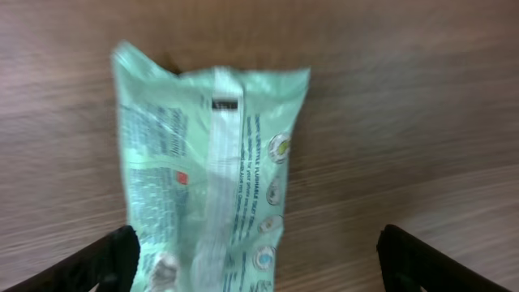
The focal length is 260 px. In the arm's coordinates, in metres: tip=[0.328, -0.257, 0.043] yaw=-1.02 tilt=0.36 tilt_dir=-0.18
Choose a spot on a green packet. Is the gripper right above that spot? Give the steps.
Green packet: at (208, 118)
Where the gripper would land: (243, 208)
Gap right in the image ≈ -0.015 m
Gap up in the image ≈ 0.042 m
Image right, in the arm's axes = (cos(yaw), sin(yaw)) = (cos(-1.02), sin(-1.02)) = (0.523, -0.852)
Image up, in the arm's axes = (-sin(yaw), cos(yaw)) = (0.852, 0.523)
Move = gap right × image right + gap up × image up = -0.015 × (0.523, -0.852) + 0.042 × (0.852, 0.523) = (0.028, 0.035) m
New position = tip + move = (0.328, -0.257) + (0.028, 0.035) = (0.356, -0.222) m
Length of the move = √(0.028² + 0.035²) = 0.045 m
Lined up (within 0.02 m)? 0.045 ≥ 0.02, so no
